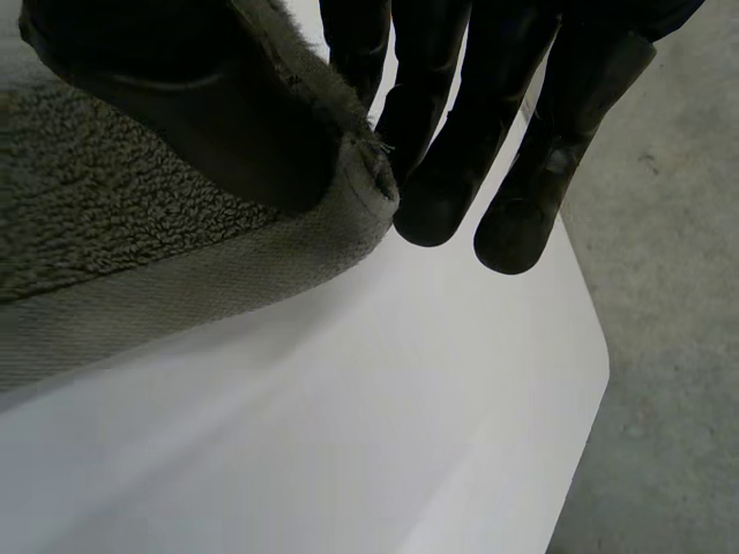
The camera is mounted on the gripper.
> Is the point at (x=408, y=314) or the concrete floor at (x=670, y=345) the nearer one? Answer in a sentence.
The point at (x=408, y=314) sits closer.
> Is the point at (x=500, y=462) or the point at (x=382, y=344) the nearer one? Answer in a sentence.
The point at (x=382, y=344) sits closer.
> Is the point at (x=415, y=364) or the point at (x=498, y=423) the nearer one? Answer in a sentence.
The point at (x=415, y=364) sits closer.
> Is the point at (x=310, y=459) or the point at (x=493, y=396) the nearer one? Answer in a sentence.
The point at (x=310, y=459) sits closer.
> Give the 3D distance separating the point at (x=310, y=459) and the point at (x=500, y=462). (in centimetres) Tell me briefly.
Looks like 18.4 cm.
